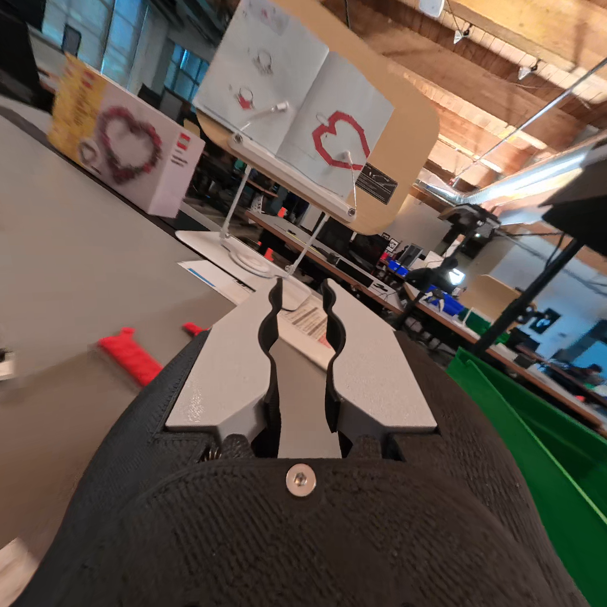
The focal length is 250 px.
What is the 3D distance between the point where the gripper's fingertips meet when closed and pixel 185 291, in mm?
184

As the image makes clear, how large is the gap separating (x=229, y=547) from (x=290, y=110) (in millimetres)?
456

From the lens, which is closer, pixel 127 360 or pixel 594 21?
pixel 127 360

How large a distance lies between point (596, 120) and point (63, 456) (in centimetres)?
521.4

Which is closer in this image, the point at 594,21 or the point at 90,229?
the point at 90,229

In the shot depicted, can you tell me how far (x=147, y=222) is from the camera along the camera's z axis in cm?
38.4

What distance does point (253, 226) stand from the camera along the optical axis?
4493mm

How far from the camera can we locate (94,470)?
0.056 meters

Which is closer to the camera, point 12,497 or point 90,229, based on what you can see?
point 12,497

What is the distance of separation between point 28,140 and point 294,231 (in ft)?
5.545

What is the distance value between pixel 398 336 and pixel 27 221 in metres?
0.342

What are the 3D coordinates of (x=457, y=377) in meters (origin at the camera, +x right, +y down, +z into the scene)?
(0.162, 0.078, 0.268)

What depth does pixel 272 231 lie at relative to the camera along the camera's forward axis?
1.661m

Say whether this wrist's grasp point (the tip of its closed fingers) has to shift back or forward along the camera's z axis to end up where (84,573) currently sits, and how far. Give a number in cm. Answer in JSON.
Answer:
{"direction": "back", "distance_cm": 11.4}

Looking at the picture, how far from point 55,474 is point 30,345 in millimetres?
82

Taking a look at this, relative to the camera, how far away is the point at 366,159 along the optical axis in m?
0.401

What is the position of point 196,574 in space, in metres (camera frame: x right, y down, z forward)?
(-0.017, 0.042, 0.039)

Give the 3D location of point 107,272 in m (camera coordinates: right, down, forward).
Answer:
(-0.186, -0.029, 0.241)

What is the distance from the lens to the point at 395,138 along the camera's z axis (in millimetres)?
405

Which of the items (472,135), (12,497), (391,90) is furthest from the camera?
(472,135)

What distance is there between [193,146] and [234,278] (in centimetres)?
22.3

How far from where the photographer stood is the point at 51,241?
23.6 centimetres

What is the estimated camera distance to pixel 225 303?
1.009 ft

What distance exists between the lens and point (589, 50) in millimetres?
2213

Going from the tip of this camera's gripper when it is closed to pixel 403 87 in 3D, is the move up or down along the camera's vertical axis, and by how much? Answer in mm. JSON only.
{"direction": "up", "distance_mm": 321}

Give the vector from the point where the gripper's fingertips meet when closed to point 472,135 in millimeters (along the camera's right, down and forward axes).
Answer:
(2958, -2922, 4296)

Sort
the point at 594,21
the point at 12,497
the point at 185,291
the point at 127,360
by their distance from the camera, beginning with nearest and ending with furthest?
the point at 12,497 < the point at 127,360 < the point at 185,291 < the point at 594,21
